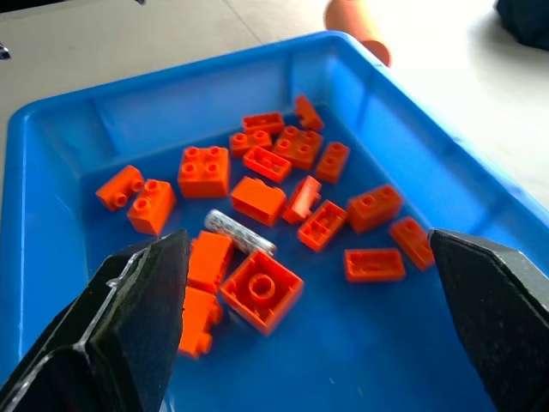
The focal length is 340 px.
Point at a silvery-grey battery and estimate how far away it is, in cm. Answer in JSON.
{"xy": [218, 222], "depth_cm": 20.6}
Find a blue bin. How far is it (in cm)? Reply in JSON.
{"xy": [355, 347], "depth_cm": 17.2}
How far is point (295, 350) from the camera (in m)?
0.172
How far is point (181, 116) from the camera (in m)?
0.245
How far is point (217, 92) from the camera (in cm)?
24.4
